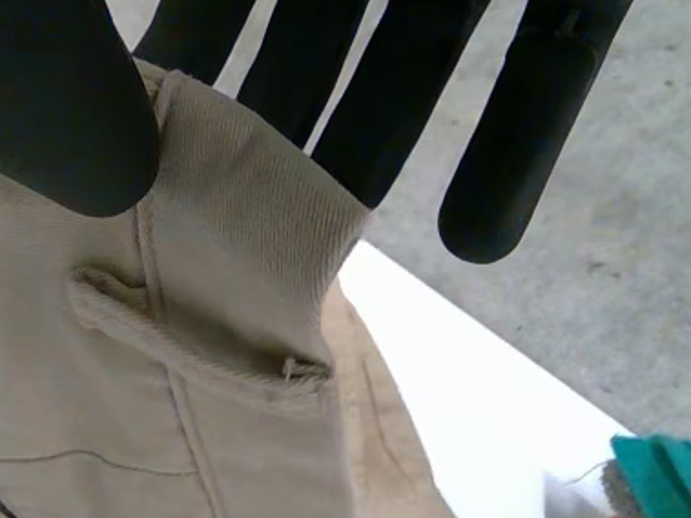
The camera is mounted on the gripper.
> How far are the surface at <648, 73> and the surface at <580, 134> from each other, in centimeters? Reply in plain English.
distance from the surface at <648, 73> to the surface at <580, 134> is roughly 6.8 centimetres
> How far is the surface at <649, 137> located from the surface at <405, 287>, in centimeters? Reply in plain English.
Straight-line distance, the surface at <649, 137> to the surface at <405, 287>: 24.1 centimetres.
> Distance of the surface at <688, 95> relative to the surface at <409, 177>, in centimeters? Reply in plain English.
The distance of the surface at <409, 177> from the surface at <688, 95> is about 23.5 centimetres.
> How far off is the surface at <409, 177> from whoever took this picture, in centimeters? Reply in plain English.
The estimated depth of the surface at <409, 177> from the camera is 68.4 centimetres.
> At what distance from the camera does the surface at <649, 137> appear, in centimeters? Reply in plain English.
From the lens, the surface at <649, 137> is about 62.5 centimetres away.
> Depth of the surface at <688, 95> from the viewer, in centimeters? Reply in plain English.
The camera sees the surface at <688, 95> at a depth of 60.7 centimetres.
> What distance separates the surface at <405, 287> from the camera, in centimeters? Reply in plain English.
The surface at <405, 287> appears at a camera distance of 68.3 centimetres.
